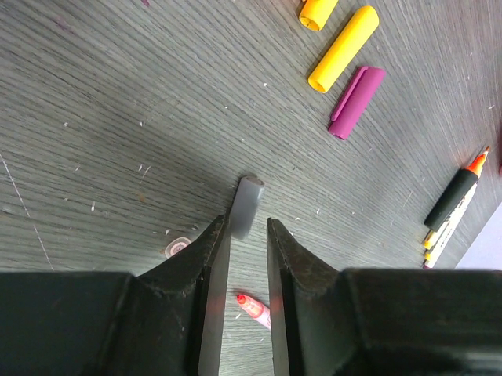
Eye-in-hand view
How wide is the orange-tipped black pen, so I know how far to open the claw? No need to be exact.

2 cm.

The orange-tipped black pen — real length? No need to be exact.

11 cm.

